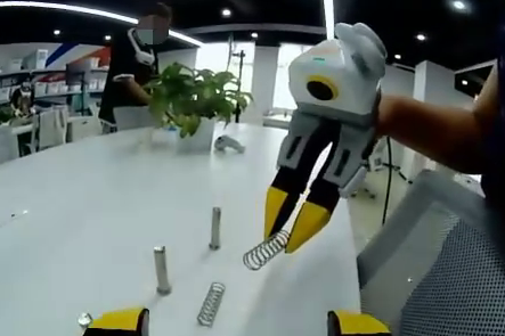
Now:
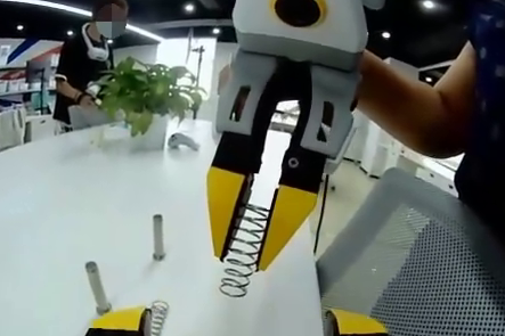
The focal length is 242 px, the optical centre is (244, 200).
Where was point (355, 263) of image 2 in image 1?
[391, 258]
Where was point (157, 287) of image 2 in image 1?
[214, 272]
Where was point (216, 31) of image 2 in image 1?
[254, 35]
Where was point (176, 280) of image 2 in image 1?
[230, 267]
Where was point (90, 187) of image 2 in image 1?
[143, 183]
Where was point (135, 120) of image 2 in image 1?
[184, 122]
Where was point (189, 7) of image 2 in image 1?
[226, 12]
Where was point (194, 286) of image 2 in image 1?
[247, 273]
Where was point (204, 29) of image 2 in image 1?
[243, 33]
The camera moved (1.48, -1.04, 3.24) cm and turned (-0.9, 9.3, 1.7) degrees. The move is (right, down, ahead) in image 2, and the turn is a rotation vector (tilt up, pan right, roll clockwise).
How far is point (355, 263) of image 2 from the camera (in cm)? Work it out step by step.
Match in image 1: (391, 258)
Lens distortion: too large to triangulate
Estimated depth ≈ 27.8 cm
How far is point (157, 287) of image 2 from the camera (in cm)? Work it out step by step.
Match in image 1: (214, 272)
Lens distortion: too large to triangulate
Estimated depth ≈ 23.6 cm
